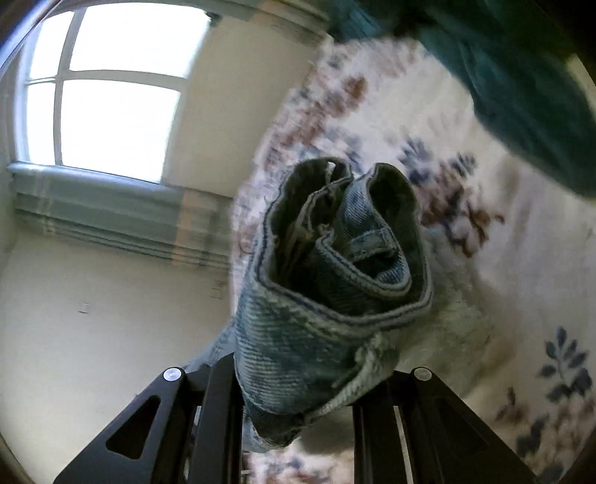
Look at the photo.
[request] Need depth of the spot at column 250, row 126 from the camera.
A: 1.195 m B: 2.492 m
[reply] A: 1.195 m
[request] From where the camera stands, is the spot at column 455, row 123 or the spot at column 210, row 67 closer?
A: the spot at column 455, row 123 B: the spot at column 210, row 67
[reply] A: the spot at column 455, row 123
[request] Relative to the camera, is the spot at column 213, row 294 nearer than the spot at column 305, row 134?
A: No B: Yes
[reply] A: No
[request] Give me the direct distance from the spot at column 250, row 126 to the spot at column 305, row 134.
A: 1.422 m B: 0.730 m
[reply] B: 0.730 m
